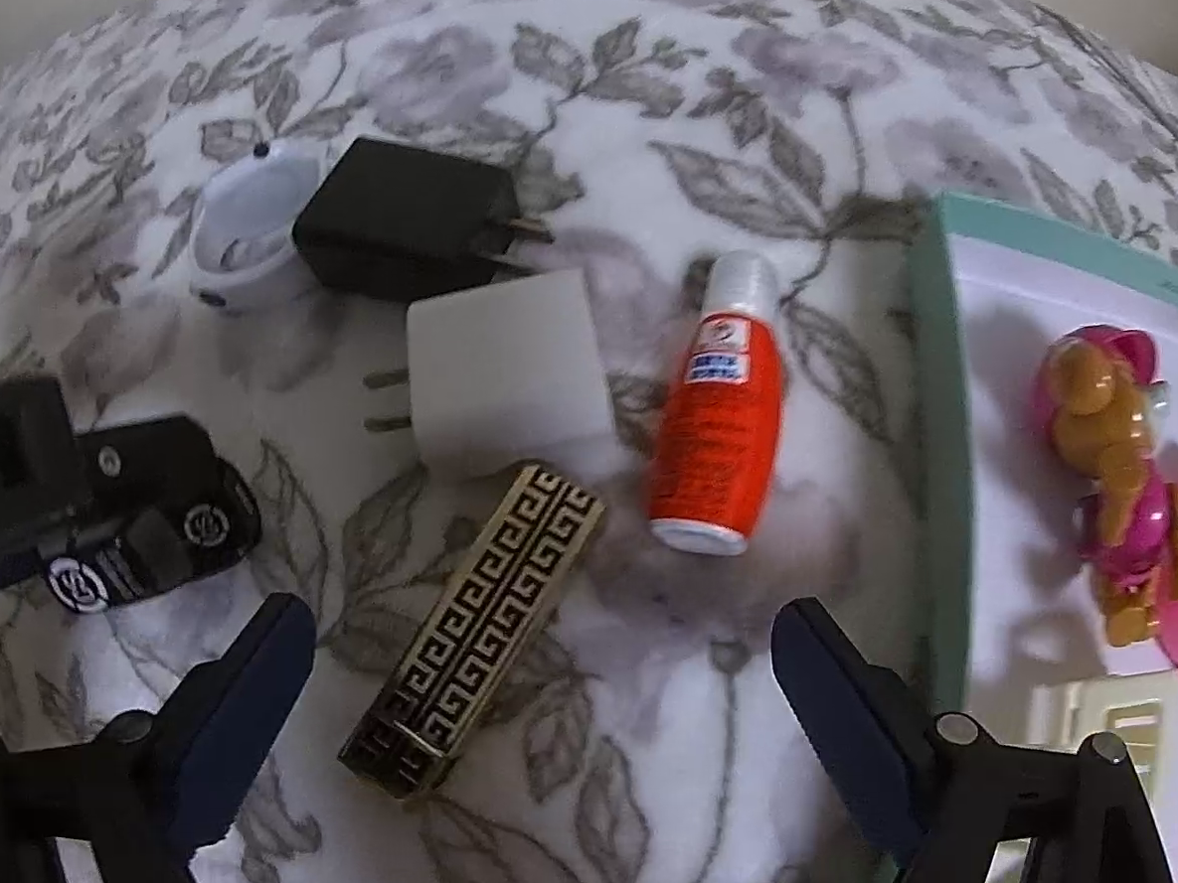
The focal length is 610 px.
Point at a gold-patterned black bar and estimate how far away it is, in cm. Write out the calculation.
Location: (502, 594)
Edge pixels: (434, 607), (515, 660)
Span in the image = √((515 - 434)² + (660 - 607)²) = 97 px
Real span ≈ 2.0 cm
Distance from the camera = focal length · real span / span in the image = 610 · 2.0 / 97 = 12.6 cm
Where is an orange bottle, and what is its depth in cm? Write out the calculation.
Location: (723, 410)
Edge pixels: (671, 393), (781, 413)
Span in the image = √((781 - 671)² + (413 - 393)²) = 112 px
Real span ≈ 2.5 cm
Distance from the camera = focal length · real span / span in the image = 610 · 2.5 / 112 = 13.6 cm
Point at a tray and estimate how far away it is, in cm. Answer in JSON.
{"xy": [1004, 280], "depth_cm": 14.2}
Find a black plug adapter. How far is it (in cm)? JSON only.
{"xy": [403, 221], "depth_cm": 15.0}
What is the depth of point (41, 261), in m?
0.222
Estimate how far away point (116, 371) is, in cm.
18.2
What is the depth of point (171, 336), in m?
0.183
